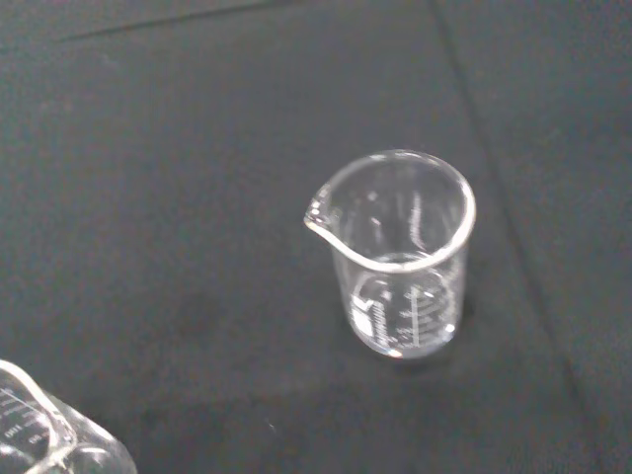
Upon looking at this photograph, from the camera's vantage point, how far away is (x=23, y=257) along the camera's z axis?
40.5 centimetres

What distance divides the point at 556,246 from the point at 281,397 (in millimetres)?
181

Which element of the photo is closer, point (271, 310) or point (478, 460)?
point (478, 460)

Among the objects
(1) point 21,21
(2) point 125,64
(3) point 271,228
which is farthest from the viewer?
(1) point 21,21

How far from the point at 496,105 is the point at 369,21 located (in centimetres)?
13.8

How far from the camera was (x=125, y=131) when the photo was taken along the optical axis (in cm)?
46.1

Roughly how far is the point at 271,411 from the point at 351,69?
27.1 centimetres

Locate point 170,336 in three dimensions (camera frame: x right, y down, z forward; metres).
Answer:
(-0.087, 0.058, 0.356)

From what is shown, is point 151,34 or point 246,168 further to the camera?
point 151,34

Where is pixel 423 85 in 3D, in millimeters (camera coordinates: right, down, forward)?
(77, -113, 447)

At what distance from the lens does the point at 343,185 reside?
0.284 meters

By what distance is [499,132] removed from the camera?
1.350ft

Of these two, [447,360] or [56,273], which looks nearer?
[447,360]

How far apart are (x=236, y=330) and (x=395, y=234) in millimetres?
111

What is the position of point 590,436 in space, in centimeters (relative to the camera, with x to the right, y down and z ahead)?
(13.0, 9.6, 29.3)

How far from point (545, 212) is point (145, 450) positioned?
10.50 inches

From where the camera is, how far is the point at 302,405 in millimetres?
321

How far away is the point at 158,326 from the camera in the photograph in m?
0.361

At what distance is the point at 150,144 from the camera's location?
1.475 ft

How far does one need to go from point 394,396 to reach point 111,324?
0.175 meters

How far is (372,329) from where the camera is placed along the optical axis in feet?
1.013

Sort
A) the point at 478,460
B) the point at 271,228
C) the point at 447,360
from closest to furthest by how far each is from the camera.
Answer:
the point at 478,460 < the point at 447,360 < the point at 271,228

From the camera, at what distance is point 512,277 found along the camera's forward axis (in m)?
0.347
